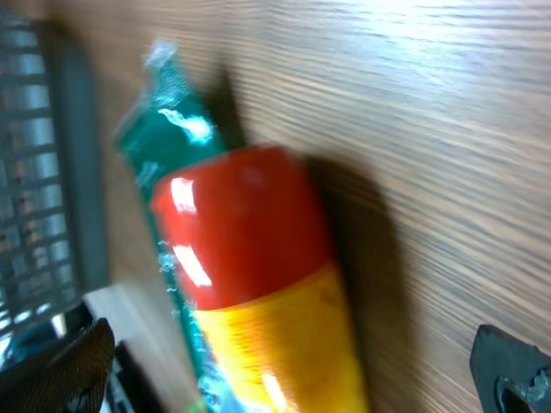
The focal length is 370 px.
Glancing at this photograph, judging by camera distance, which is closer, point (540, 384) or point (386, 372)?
point (540, 384)

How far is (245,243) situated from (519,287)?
0.083m

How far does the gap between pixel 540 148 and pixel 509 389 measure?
6.0 cm

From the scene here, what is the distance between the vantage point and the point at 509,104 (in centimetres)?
9.7

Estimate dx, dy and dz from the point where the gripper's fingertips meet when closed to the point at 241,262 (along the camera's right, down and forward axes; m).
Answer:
(-0.015, -0.016, 0.029)

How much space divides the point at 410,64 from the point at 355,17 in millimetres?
28

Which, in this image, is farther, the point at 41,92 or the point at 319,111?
the point at 41,92

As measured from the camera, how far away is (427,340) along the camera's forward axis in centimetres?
13.2

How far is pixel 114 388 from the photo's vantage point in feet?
1.517

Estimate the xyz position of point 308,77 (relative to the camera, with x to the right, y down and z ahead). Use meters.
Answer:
(0.014, -0.053, 0.152)

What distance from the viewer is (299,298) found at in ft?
0.415

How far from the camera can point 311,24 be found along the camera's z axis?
0.474ft

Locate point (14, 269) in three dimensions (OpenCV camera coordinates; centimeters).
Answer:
(-28.3, 6.8, 41.6)

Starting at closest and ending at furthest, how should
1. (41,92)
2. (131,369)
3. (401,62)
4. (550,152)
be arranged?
(550,152)
(401,62)
(41,92)
(131,369)

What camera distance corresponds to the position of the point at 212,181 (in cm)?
12.5

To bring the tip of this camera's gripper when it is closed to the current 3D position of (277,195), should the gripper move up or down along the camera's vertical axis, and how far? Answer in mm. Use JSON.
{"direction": "up", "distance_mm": 38}

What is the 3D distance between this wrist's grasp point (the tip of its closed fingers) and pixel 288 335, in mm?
33

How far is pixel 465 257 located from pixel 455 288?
12 millimetres

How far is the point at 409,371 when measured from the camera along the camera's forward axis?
14.2 centimetres

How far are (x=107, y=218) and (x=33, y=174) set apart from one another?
86mm

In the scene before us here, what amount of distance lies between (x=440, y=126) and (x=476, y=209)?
28 mm

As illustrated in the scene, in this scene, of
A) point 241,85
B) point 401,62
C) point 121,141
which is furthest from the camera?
point 121,141

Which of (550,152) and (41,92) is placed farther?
(41,92)

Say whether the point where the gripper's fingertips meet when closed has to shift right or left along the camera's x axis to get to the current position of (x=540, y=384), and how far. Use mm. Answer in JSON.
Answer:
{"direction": "right", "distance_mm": 46}

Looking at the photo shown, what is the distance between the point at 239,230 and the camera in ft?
0.404

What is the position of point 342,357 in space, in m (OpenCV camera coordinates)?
(0.025, 0.056, 0.136)

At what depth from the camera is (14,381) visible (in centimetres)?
6.6
